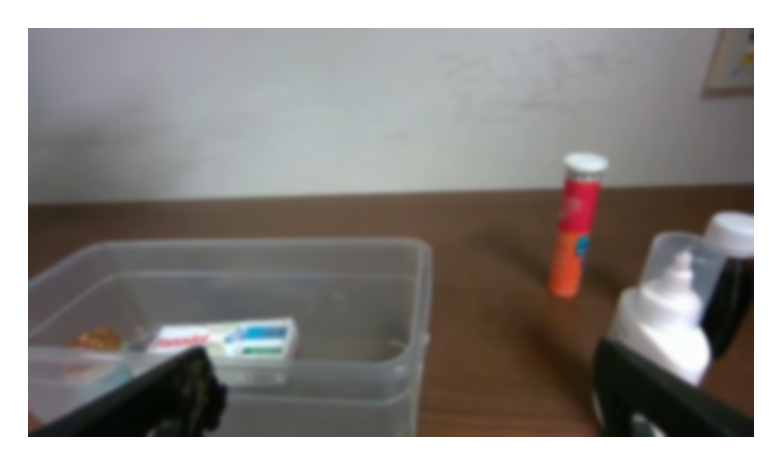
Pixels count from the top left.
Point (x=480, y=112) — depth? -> 22.6 inches
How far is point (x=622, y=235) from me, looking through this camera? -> 18.3 inches
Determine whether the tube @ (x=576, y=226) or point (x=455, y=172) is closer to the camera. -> the tube @ (x=576, y=226)
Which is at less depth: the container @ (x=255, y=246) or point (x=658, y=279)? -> point (x=658, y=279)
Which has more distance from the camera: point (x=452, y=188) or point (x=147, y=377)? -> point (x=452, y=188)
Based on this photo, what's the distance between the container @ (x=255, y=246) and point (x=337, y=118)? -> 13.7 inches
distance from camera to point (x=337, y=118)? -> 23.7 inches
